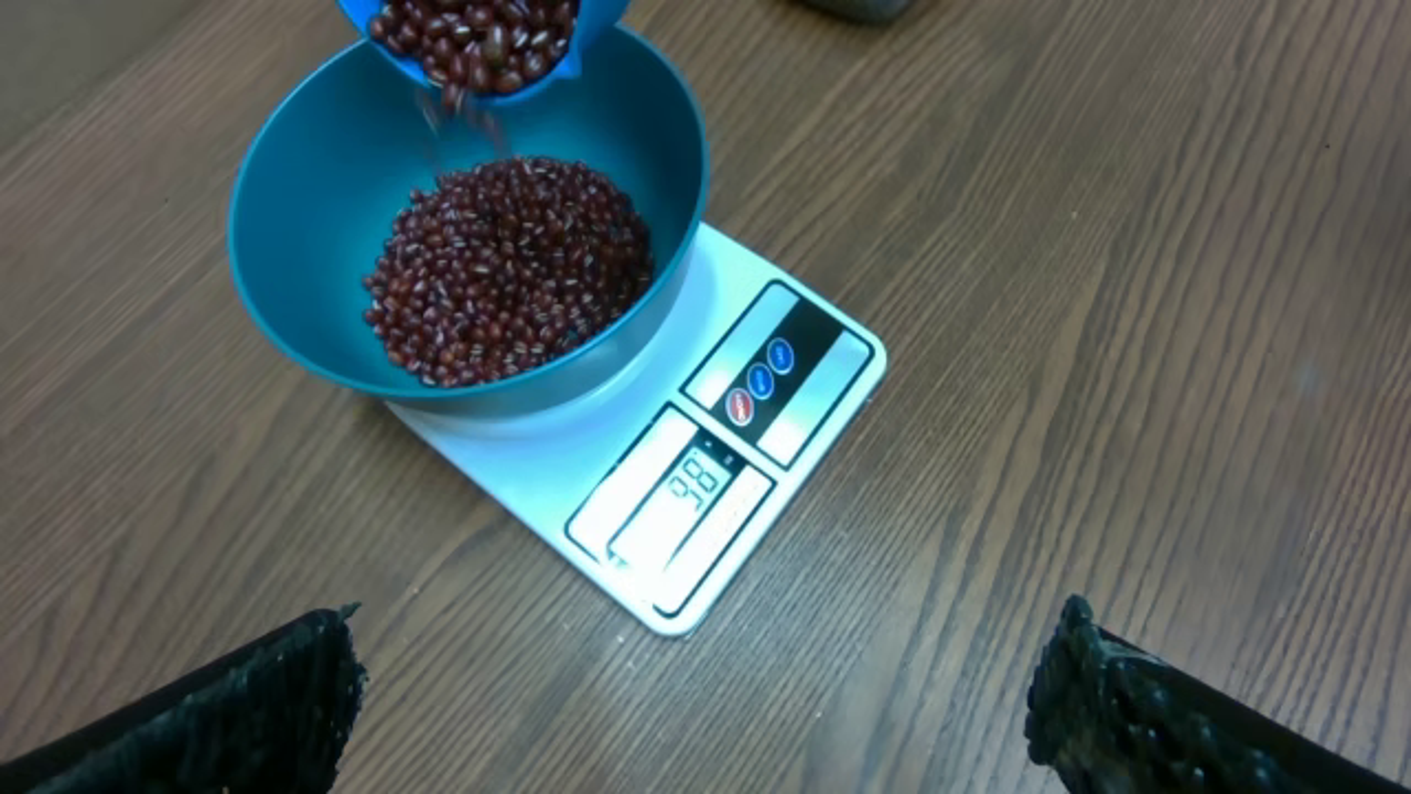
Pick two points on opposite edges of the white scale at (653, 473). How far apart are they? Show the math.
True size ≈ 14.9 cm
Edges: (533, 529), (757, 259)
Apparent size = √((757 - 533)² + (529 - 259)²) = 351 px
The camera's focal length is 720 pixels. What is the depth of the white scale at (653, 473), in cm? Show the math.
Depth = focal length × true size / apparent size = 720 × 14.9 / 351 = 30.6 cm
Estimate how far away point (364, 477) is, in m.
0.31
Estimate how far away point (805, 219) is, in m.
0.35
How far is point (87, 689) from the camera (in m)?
0.28
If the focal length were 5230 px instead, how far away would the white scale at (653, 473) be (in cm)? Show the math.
Depth = focal length × true size / apparent size = 5230 × 14.9 / 351 = 222.0 cm
